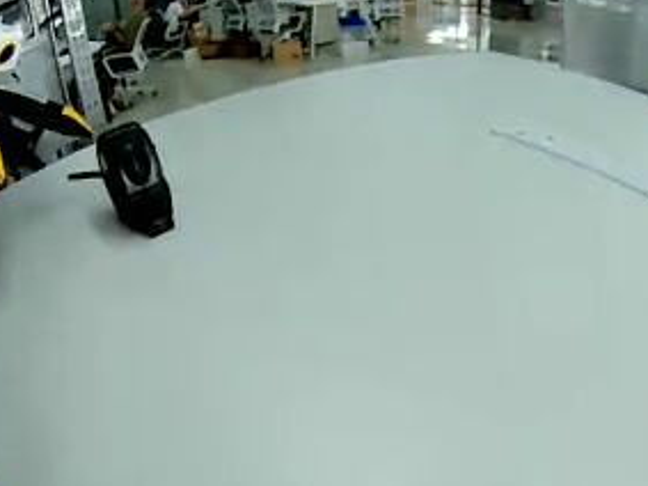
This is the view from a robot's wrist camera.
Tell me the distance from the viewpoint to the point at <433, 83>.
Approximately 70.3 cm.
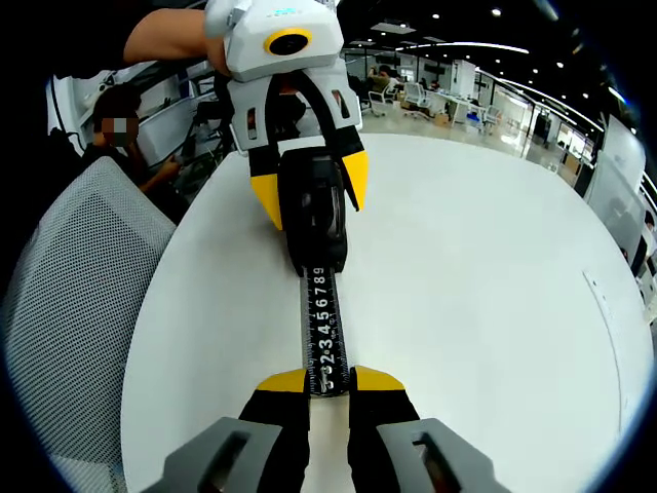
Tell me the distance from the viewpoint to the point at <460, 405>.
Approximately 10.1 cm.
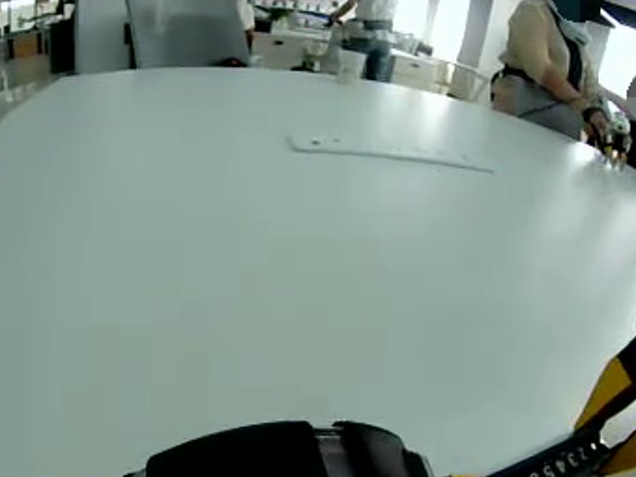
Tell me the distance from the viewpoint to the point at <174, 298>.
Approximately 22.1 cm.
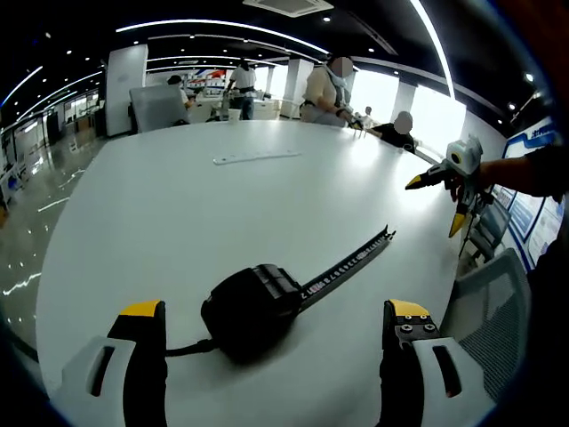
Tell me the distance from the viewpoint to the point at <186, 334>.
Approximately 15.2 cm.
